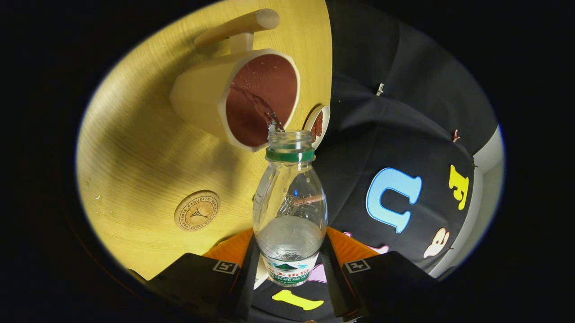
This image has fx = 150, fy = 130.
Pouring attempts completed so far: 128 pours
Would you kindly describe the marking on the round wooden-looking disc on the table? It has a dark circular emblem with a ring around a central design.
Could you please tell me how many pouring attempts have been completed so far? 128 pours
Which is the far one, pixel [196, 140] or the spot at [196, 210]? The spot at [196, 210].
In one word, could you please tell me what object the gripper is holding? Bottle
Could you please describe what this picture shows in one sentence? A liquid is being poured from a light-coloured mug with a reddish interior into a clear bottle held by a gripper, with a wooden surface and a black fabric with colourful letters behind.
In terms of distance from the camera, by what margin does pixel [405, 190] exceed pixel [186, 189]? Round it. 40 centimeters.
